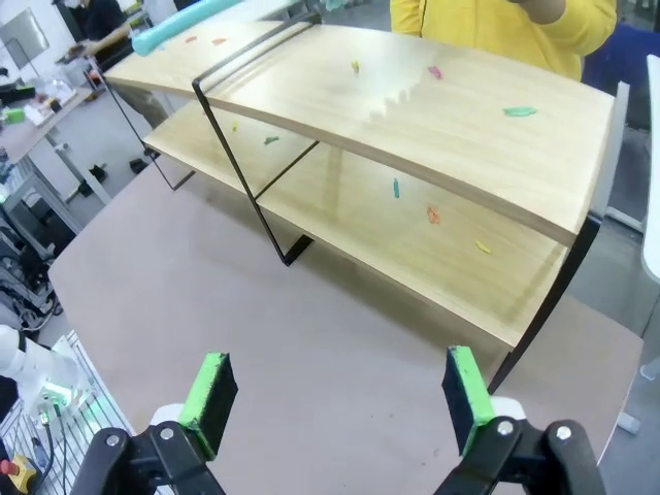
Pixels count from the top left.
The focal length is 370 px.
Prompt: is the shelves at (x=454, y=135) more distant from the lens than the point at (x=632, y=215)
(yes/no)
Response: No.

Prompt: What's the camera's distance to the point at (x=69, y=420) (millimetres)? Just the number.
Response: 692

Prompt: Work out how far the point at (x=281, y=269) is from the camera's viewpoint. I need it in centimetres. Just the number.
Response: 65.3

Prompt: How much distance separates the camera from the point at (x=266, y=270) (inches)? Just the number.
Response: 25.9

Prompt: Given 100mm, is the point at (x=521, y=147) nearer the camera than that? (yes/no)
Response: No.

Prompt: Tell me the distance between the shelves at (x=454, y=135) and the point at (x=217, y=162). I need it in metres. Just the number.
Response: 0.453

